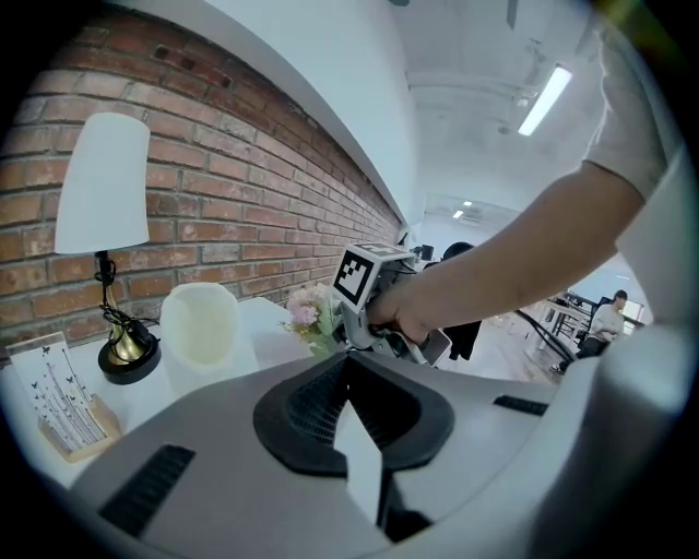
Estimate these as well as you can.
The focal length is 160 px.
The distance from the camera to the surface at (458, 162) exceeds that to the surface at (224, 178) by 77.2 inches.
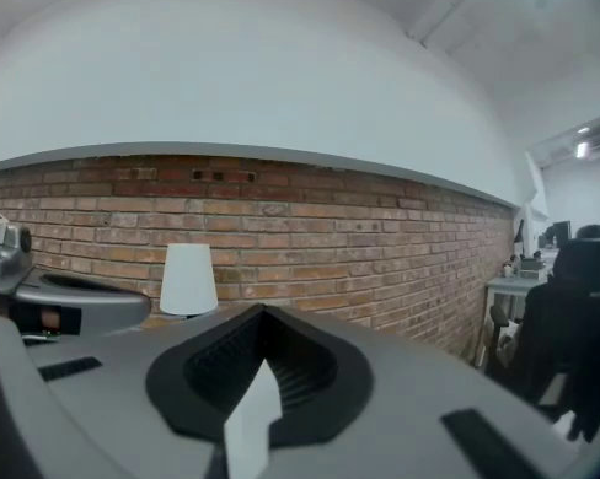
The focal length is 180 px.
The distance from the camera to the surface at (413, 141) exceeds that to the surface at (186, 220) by 7.4 inches.
